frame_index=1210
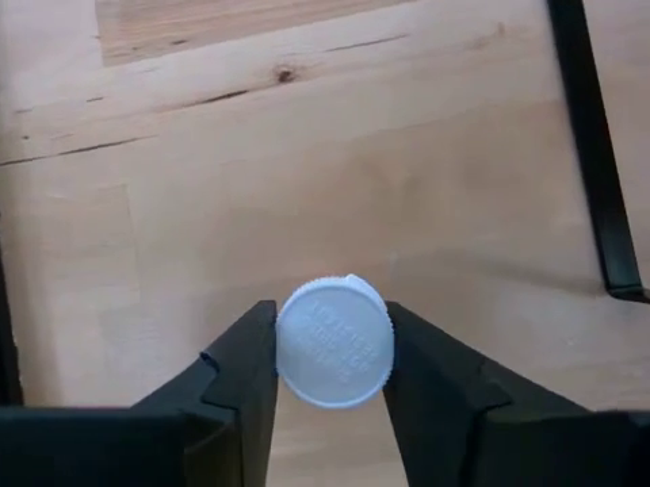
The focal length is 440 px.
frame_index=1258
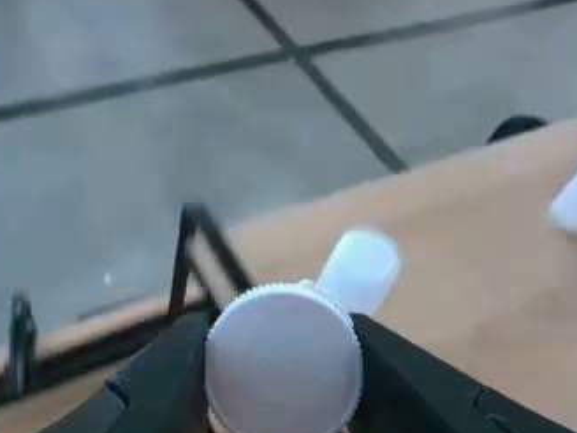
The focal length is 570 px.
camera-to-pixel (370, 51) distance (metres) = 2.331
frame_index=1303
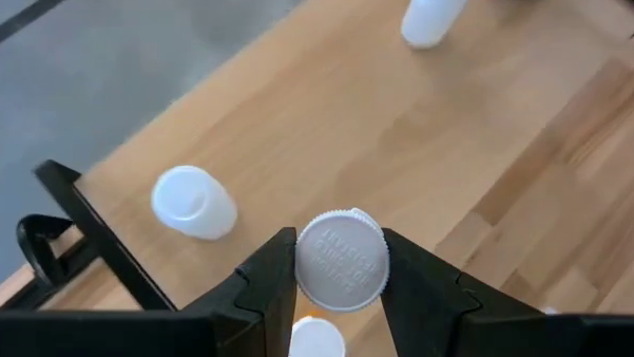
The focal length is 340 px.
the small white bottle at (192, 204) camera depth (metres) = 0.163
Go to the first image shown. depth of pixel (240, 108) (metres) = 0.156
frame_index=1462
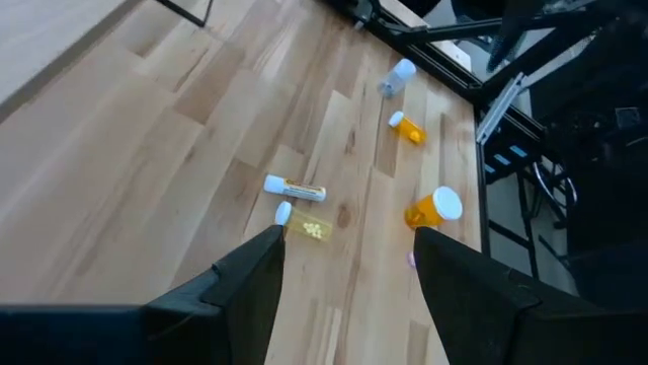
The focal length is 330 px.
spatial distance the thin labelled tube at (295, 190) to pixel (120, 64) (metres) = 0.233
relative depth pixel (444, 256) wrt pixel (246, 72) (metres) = -0.351
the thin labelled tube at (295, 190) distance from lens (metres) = 0.381
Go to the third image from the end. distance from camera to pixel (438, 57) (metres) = 2.395
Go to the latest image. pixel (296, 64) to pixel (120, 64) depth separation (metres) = 0.137
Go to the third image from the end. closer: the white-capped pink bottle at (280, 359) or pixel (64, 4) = white-capped pink bottle at (280, 359)
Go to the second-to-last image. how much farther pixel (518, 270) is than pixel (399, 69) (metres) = 0.113
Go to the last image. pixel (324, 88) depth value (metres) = 0.497
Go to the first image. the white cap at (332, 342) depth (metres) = 0.092
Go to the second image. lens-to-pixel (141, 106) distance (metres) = 1.875
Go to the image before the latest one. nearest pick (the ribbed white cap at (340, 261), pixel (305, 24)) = ribbed white cap at (340, 261)
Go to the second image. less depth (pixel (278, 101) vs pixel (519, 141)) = pixel (519, 141)
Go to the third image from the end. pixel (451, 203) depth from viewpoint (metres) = 0.402
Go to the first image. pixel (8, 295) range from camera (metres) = 0.151
